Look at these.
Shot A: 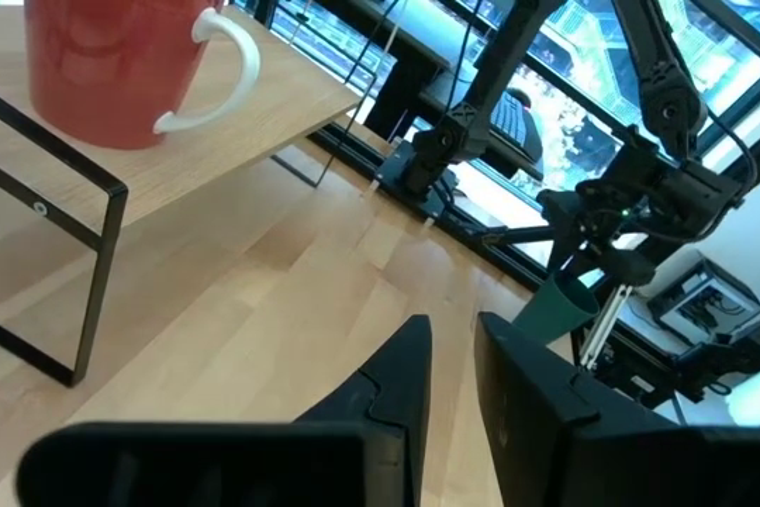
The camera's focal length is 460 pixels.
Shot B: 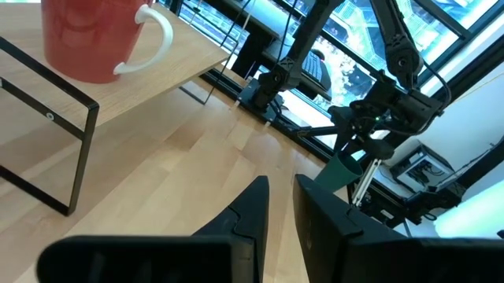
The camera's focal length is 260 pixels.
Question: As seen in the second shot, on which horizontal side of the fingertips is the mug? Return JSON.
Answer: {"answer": "left"}

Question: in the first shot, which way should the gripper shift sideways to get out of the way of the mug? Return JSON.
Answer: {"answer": "right"}

